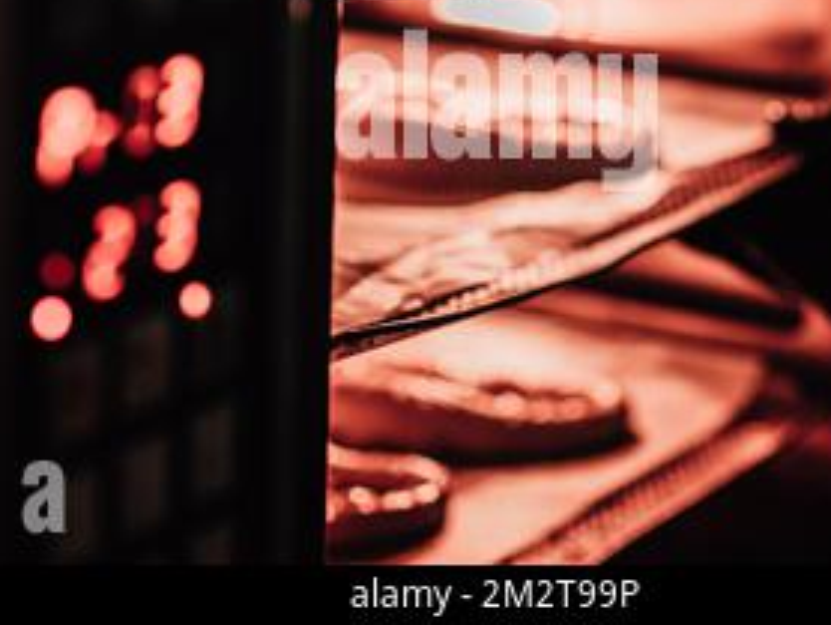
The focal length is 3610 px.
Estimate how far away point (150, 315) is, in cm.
151.7
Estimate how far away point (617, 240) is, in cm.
182.7
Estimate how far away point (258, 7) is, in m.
1.521
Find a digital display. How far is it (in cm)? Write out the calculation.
Location: (124, 201)
Edge pixels: (67, 336), (147, 64)
Size in pixels = sqrt((147 - 67)**2 + (336 - 64)**2) = 284 px
Real size ~ 11.7 cm
Depth = focal length * real size / size in pixels = 3610 * 11.7 / 284 = 148.7 cm
